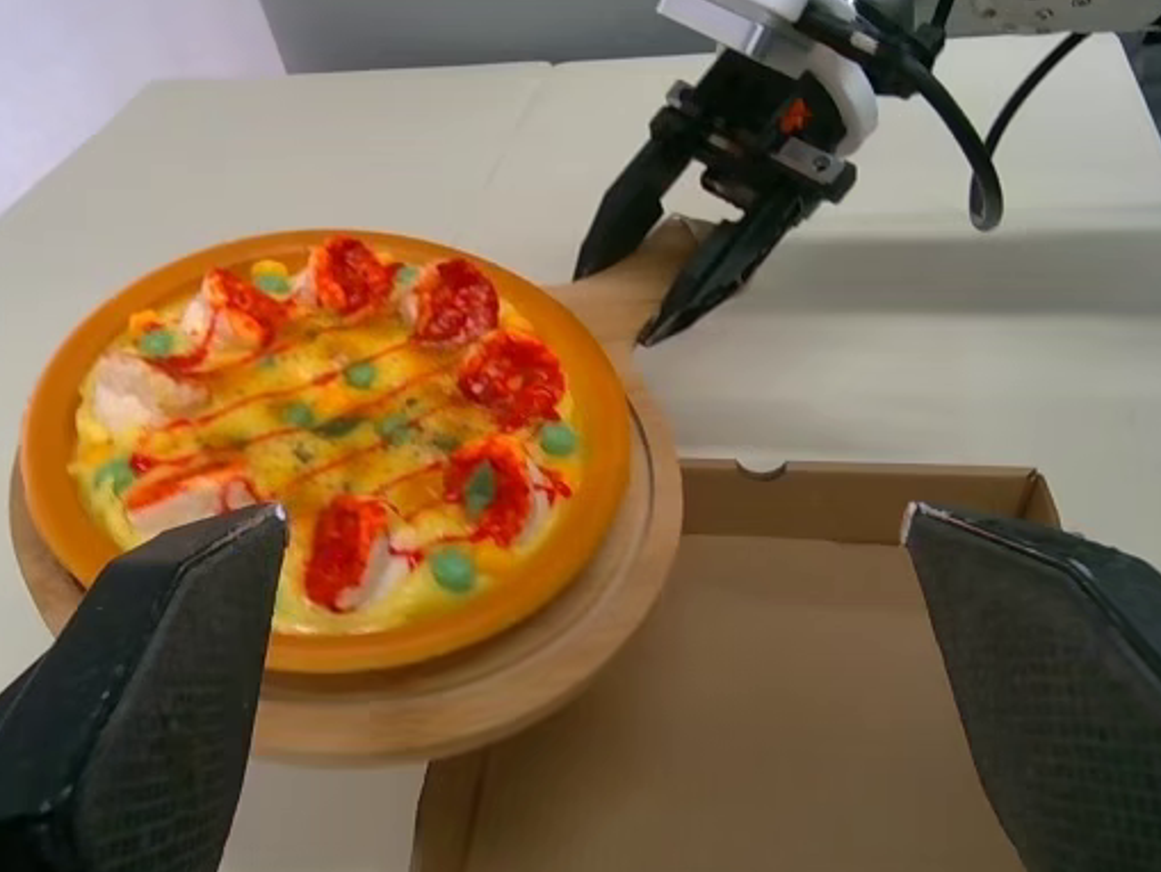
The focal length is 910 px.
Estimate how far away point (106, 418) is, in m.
0.229
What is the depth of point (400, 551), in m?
0.212
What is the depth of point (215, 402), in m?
0.236
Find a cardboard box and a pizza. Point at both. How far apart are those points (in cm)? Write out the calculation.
Cardboard box: at (756, 811), depth ≈ 26.0 cm
Pizza: at (366, 389), depth ≈ 24.5 cm
Offset across the image ≈ 16.3 cm
Depth offset = 26.0 − 24.5 = 1.5 cm
Distance = √(offset across the image² + depth offset²) = √(16.3² + 1.5²) = 16.4 cm
